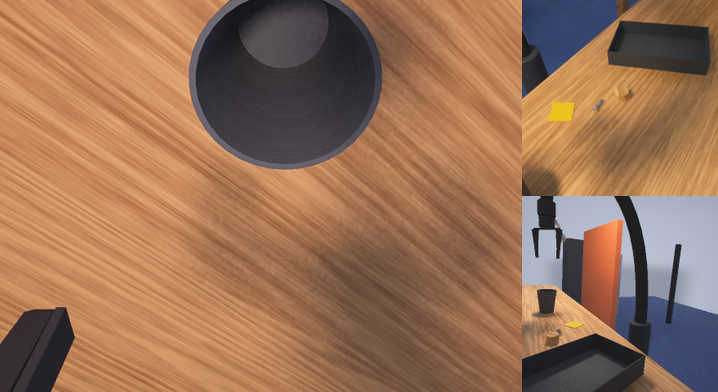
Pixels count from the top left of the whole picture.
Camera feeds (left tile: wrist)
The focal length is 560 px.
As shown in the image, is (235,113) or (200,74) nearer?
(200,74)

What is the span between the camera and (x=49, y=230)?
1.362 feet

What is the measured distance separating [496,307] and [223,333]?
22.3 centimetres

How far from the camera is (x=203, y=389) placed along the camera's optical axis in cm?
50.5

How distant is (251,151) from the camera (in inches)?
10.58

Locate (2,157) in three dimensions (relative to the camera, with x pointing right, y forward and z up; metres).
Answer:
(-0.172, 0.384, 0.025)

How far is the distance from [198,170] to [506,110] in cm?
20.6

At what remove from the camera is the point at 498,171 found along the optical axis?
15.01 inches

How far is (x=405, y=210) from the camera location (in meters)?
0.40

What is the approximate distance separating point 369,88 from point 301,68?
0.09 meters

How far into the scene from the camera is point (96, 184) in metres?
0.39

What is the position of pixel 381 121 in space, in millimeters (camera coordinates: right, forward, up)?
(79, 364, 48)

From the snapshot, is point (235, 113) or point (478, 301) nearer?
point (235, 113)

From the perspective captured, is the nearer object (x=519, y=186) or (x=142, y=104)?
(x=142, y=104)

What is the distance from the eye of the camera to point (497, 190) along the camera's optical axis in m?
0.39

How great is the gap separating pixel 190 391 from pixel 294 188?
23.0 cm

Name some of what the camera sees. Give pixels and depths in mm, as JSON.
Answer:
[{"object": "cup", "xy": [284, 80], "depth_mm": 330}]

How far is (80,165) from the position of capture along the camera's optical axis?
386 millimetres
